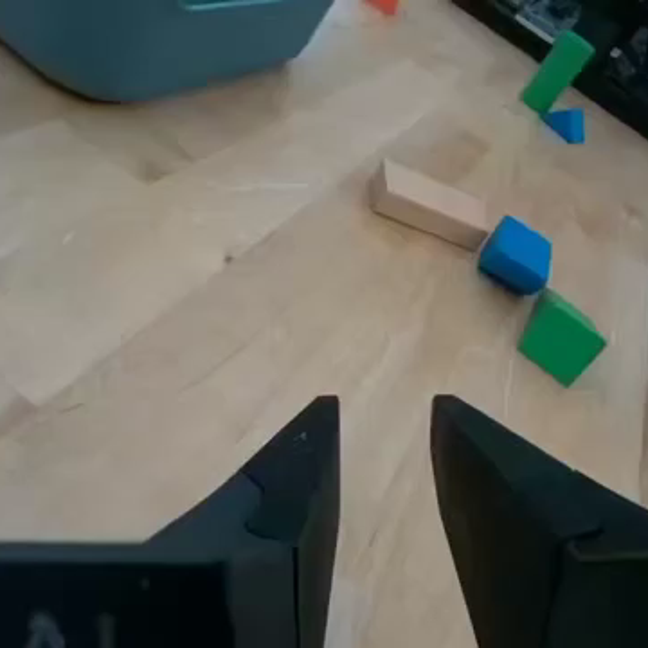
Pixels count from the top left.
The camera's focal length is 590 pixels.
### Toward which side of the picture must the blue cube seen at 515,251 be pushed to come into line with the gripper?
left

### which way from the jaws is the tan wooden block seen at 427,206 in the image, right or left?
right

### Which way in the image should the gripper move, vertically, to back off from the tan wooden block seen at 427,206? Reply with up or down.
down

